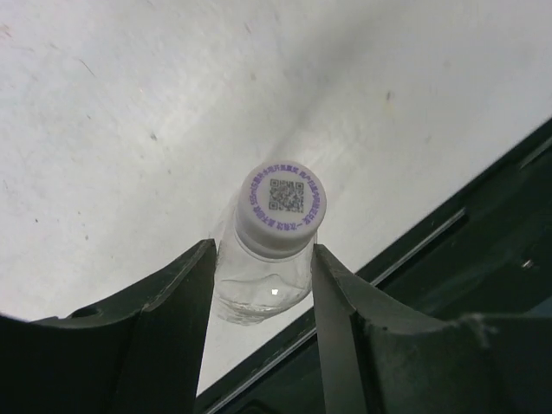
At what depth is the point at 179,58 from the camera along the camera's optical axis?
0.252 m

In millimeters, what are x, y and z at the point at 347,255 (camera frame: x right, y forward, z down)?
(68, 324, 47)

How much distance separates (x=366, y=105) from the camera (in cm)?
26.6

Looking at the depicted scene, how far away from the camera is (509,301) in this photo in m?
0.344

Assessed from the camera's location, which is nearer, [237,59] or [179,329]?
[179,329]

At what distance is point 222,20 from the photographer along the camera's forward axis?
24.1cm

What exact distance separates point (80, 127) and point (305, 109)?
182mm

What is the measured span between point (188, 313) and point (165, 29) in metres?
0.218

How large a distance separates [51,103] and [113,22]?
82mm

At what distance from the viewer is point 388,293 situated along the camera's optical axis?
0.344 m

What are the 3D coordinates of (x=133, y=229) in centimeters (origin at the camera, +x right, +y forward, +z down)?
(-13.1, 31.3, 2.1)

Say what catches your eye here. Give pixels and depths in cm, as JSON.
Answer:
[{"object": "white cap", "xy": [282, 200], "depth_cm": 13.5}]

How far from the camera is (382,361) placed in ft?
0.168

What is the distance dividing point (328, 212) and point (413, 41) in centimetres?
14.8

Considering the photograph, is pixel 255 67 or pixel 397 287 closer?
pixel 255 67

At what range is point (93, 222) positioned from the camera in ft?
1.017

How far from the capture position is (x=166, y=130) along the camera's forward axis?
274mm

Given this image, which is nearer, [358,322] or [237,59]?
[358,322]
